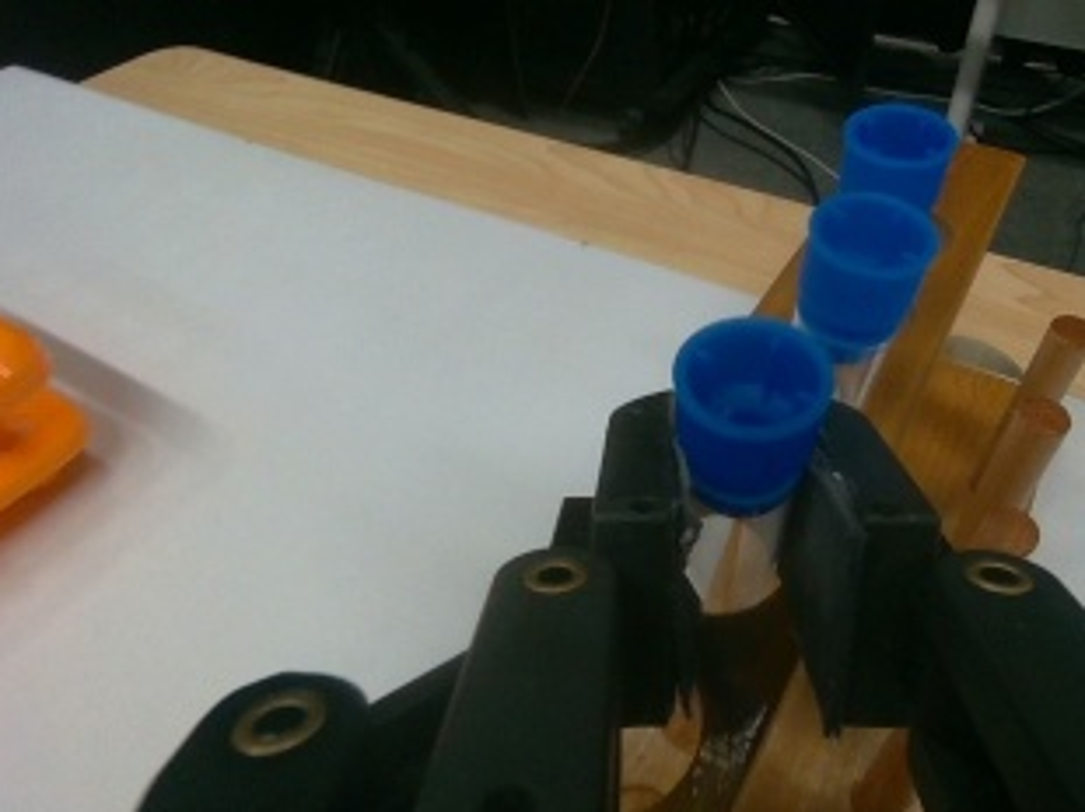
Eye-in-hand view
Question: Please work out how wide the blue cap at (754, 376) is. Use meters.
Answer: 0.014 m

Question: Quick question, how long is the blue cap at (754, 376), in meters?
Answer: 0.020 m

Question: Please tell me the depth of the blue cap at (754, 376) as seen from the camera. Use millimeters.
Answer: 80 mm

